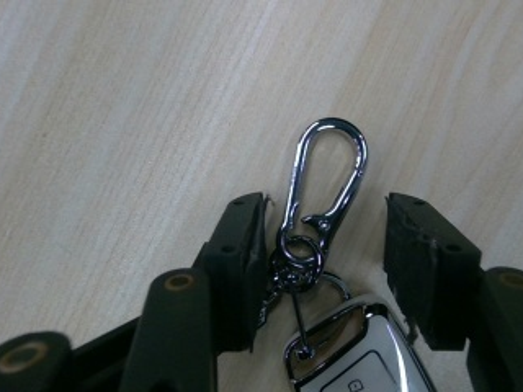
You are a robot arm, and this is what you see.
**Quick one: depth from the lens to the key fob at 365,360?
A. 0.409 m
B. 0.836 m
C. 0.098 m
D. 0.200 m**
C

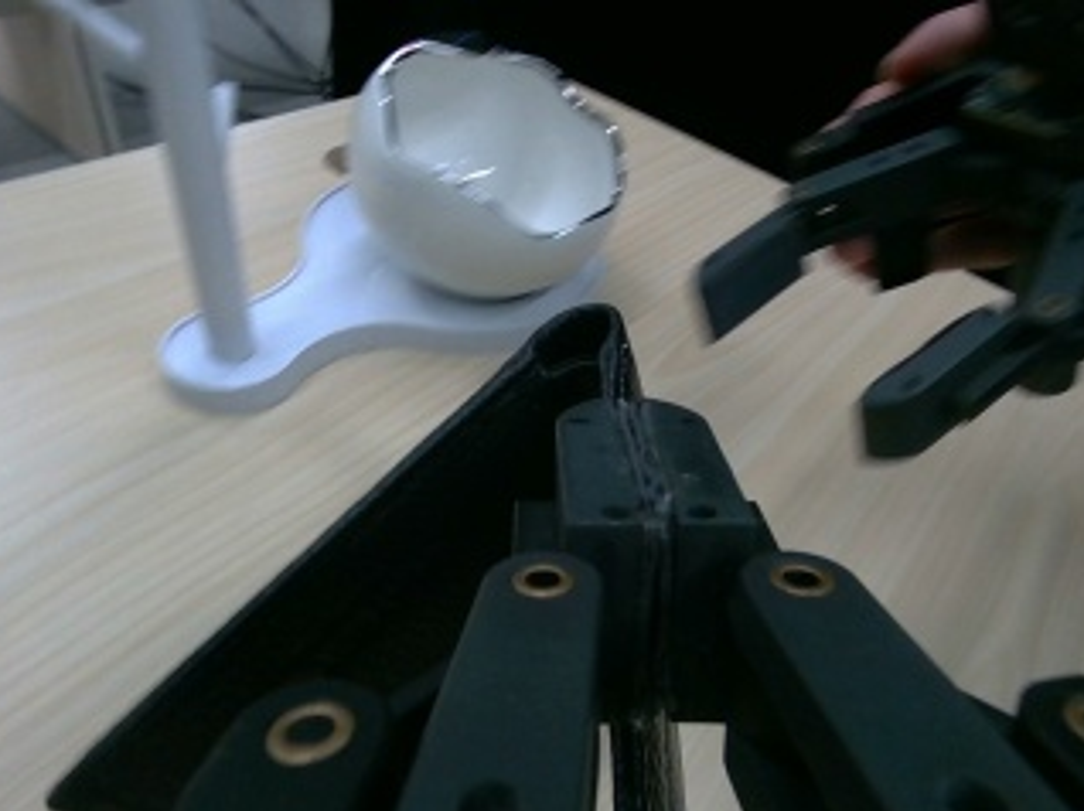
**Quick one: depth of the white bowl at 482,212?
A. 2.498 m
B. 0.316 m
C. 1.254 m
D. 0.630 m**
B

